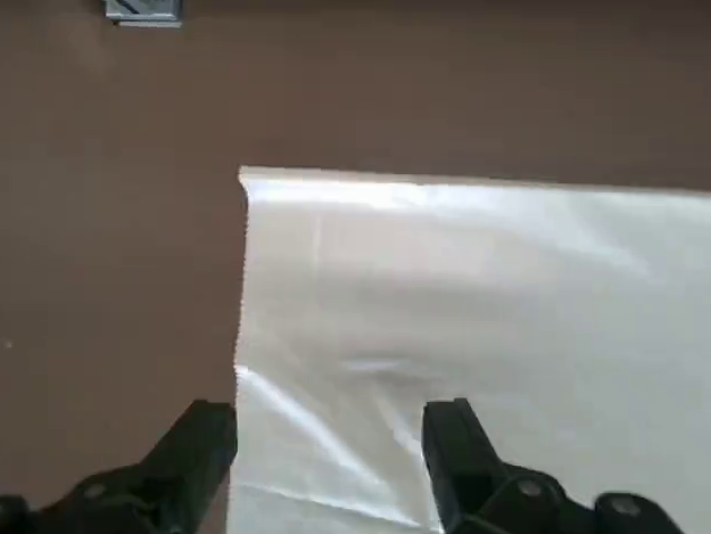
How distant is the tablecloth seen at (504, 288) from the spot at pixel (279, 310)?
Around 22.3 cm
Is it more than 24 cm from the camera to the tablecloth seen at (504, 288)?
Yes
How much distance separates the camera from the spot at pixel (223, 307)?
Around 46.3 cm
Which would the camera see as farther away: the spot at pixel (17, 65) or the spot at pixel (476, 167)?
The spot at pixel (17, 65)
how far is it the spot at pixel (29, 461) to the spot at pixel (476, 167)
Around 60.2 cm
